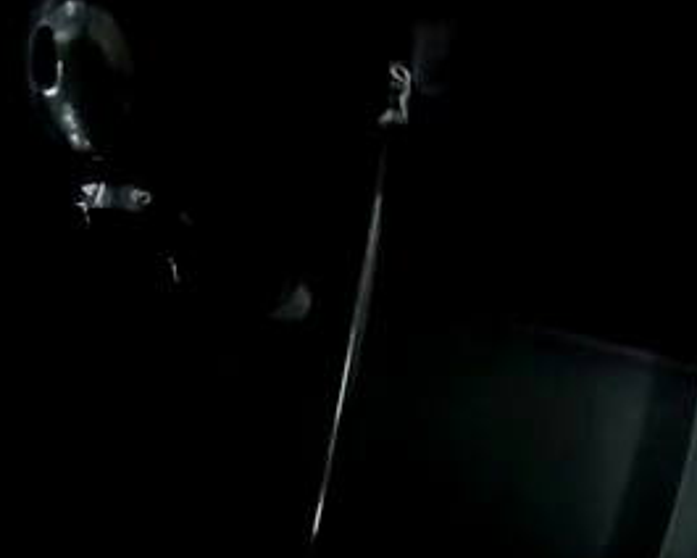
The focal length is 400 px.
Tell me how far into the scene the surface at (551, 454) sits, measured from the camera. Give it in metres. Use a full sentence. Answer: The scene depth at the surface at (551, 454) is 0.288 m.
How far apart are the surface at (593, 406) and the surface at (482, 396) in real space, point to point? Give it in metres. Use a full sentence. Answer: The surface at (593, 406) and the surface at (482, 396) are 0.094 m apart.
Are the camera and the surface at (561, 514) separated by more than 0.4 m? (Y/N) Answer: N
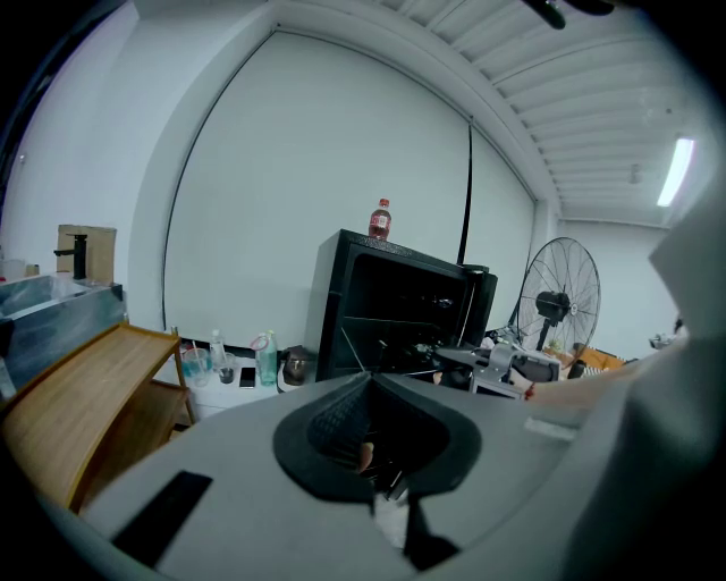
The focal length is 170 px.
Tell me how far into the scene the surface at (281, 259) sits, measured from the camera. Give it in metres. Use a full sentence. Answer: The scene depth at the surface at (281, 259) is 0.716 m.
How far apart are the surface at (281, 259) and the surface at (397, 183) in real space, point to point? Give it in metres. Use a full sentence. Answer: The surface at (281, 259) and the surface at (397, 183) are 0.745 m apart.
Are the camera and the surface at (513, 364) separated by more than 0.08 m? (Y/N) Answer: Y
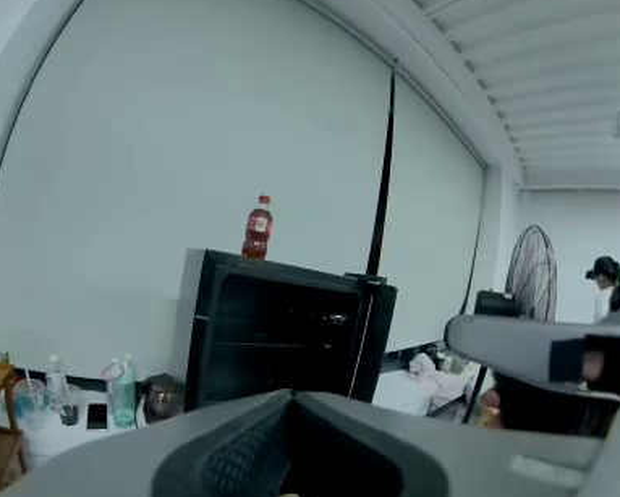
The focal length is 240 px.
Tell me how far into the scene the surface at (190, 363) sits, measured from the camera. Give it in metres. Use a full sentence. Answer: The scene depth at the surface at (190, 363) is 0.341 m.
How far apart are the surface at (431, 353) and the surface at (190, 363) in real space, point to point? Give it in metres. Use a full sentence. Answer: The surface at (431, 353) and the surface at (190, 363) are 2.388 m apart.
Are the camera and the surface at (371, 392) separated by more than 1 m? (Y/N) Answer: N
